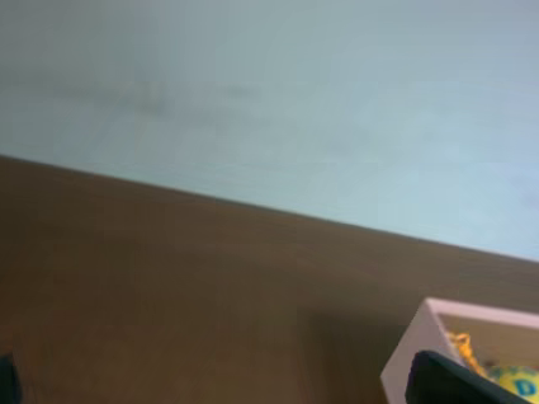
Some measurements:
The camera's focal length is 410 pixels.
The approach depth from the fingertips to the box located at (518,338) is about 21.3 centimeters.
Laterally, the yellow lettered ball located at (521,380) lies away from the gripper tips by 25.4 centimeters right.
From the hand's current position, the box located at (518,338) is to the right.
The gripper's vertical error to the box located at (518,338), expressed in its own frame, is 17.4 centimeters down.
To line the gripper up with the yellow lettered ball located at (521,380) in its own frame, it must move 18.9 centimeters down.
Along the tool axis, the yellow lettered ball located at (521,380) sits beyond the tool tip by 17.9 centimeters.
